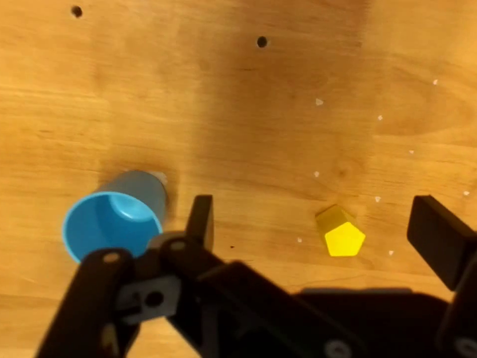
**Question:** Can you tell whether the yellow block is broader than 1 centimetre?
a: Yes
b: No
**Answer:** a: Yes

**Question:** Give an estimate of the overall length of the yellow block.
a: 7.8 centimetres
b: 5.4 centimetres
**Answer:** b: 5.4 centimetres

